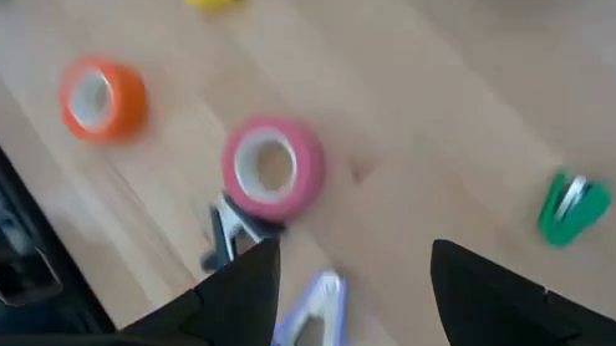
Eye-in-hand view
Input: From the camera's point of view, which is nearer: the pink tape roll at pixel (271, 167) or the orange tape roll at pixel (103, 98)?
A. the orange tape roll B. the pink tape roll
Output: B.
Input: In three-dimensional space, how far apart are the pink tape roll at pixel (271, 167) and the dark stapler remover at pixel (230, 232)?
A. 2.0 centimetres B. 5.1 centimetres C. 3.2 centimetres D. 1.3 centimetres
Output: B.
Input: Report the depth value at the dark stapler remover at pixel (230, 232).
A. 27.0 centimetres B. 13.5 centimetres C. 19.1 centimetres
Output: A.
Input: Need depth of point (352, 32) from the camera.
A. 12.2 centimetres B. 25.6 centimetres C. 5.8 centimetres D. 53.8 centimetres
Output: B.
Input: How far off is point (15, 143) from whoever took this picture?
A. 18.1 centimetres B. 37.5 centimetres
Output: B.
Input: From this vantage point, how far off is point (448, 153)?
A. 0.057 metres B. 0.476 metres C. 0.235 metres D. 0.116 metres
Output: C.
